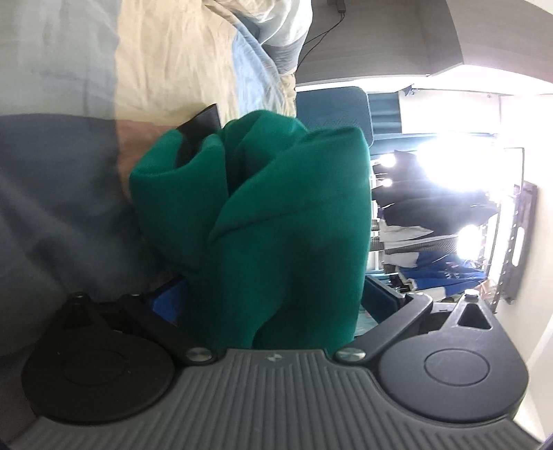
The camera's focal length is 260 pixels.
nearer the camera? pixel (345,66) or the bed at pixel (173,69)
the bed at pixel (173,69)
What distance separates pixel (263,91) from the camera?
about 19.5 inches
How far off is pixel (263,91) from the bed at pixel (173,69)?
about 12.9 inches
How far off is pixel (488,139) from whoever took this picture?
about 69.1 inches
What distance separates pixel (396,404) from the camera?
about 1.6 inches
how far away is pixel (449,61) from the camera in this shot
about 33.6 inches
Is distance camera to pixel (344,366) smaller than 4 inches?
yes
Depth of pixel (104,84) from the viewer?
about 4.5 inches
